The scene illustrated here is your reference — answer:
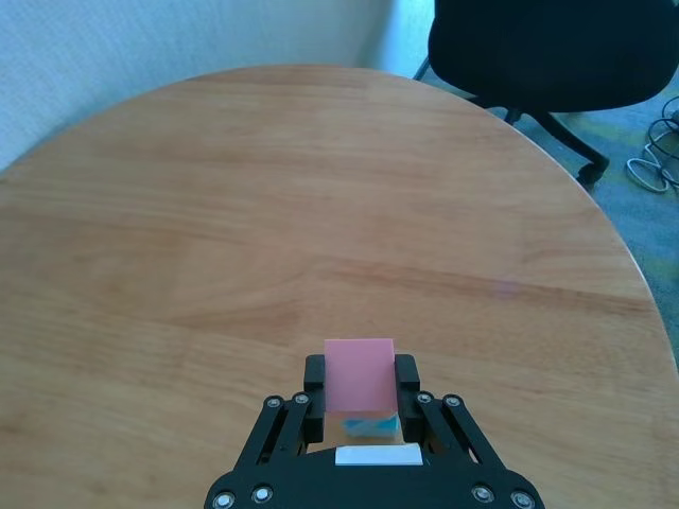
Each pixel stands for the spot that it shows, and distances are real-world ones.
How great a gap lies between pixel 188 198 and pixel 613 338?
34.0 cm

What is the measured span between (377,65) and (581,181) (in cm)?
70.5

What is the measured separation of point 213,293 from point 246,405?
0.293 ft

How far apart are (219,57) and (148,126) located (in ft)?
0.857

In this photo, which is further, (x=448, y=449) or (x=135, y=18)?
(x=135, y=18)

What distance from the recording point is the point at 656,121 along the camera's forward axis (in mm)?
1342

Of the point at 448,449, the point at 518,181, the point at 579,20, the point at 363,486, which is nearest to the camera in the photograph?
the point at 363,486

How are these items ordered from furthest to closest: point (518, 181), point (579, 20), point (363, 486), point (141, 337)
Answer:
point (579, 20), point (518, 181), point (141, 337), point (363, 486)

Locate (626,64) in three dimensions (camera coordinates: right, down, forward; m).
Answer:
(0.610, -0.407, 0.861)

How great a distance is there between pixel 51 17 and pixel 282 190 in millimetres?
293

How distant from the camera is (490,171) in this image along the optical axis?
1.132ft

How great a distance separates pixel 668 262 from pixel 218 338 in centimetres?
126.4

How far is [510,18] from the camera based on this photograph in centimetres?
89.4

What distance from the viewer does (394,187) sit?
347 mm

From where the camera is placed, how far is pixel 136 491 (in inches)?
9.79

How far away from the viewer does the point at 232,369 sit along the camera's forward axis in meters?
0.282

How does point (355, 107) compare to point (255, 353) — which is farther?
point (355, 107)

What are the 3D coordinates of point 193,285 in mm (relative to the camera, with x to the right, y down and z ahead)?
(-108, 21, 319)

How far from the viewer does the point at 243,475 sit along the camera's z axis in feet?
0.330

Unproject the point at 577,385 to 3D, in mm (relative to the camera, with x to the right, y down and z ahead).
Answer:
(149, 78, 253)

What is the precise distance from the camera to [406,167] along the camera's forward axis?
0.358 m

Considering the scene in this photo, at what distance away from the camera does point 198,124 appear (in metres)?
0.414

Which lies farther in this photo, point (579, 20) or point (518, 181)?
point (579, 20)
